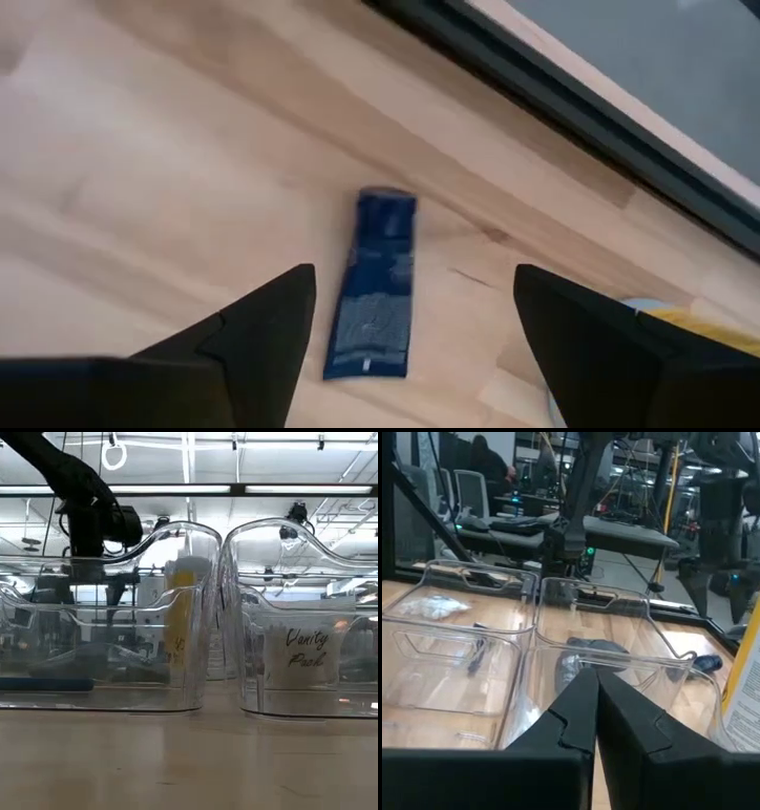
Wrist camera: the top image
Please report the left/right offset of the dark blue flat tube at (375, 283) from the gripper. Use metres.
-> 0.014 m left
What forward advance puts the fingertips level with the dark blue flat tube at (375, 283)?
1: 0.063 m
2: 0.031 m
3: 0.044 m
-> 1
